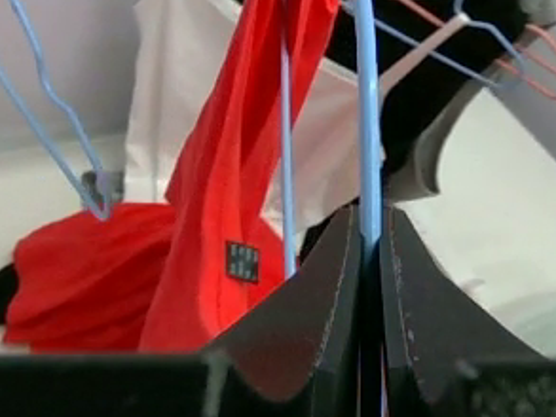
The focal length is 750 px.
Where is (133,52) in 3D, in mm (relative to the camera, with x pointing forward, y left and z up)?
(810, 152, 168)

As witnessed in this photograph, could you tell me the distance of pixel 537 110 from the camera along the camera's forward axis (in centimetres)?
107.7

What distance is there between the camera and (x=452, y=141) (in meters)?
0.97

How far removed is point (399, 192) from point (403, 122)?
13.4cm

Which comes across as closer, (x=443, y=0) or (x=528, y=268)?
(x=443, y=0)

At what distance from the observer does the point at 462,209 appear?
0.88 m

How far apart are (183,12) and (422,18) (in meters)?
0.21

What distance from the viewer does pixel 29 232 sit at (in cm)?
73.4

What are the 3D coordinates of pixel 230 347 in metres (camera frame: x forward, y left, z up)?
(0.084, 0.005, -0.015)

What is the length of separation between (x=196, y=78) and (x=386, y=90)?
0.17m

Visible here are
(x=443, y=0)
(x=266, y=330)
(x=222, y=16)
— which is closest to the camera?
(x=266, y=330)

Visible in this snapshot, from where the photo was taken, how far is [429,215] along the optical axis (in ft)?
2.83

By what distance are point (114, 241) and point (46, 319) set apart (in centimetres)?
8.2

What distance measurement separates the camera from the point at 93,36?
77.5cm

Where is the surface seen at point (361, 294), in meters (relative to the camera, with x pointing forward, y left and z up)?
(0.113, -0.013, -0.013)

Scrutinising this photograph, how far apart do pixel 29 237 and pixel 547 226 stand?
58.6cm

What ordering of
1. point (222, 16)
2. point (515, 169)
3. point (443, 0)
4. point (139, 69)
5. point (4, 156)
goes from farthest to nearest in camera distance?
point (515, 169)
point (4, 156)
point (139, 69)
point (222, 16)
point (443, 0)

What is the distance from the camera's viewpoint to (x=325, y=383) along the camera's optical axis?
6.9 cm

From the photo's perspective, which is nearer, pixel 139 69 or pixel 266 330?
pixel 266 330

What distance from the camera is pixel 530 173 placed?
962mm

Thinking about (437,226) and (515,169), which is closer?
(437,226)

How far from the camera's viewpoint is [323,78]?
62.4 cm

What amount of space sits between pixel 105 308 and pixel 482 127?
0.58 m
